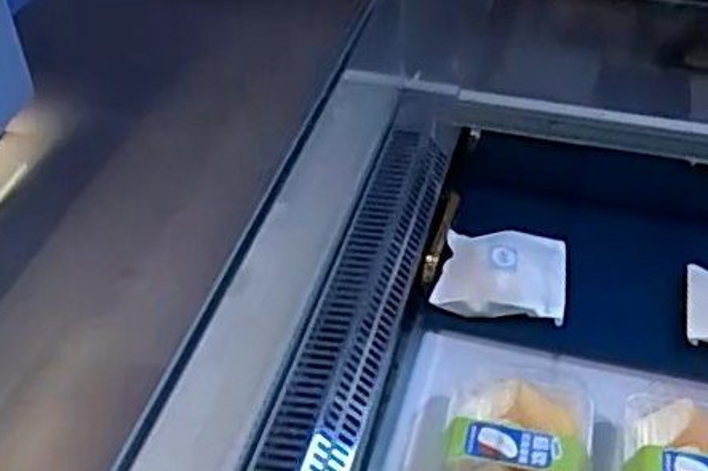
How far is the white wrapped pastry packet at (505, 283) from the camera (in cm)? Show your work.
Endpoints: (428, 295), (566, 295)
Actual size ≈ 14.0 cm
Size in the image = 566 − 428 = 138 px
Focal length ≈ 920 px
Distance from the camera = focal length × actual size ÷ size in the image = 920 × 14.0 ÷ 138 = 93.3 cm
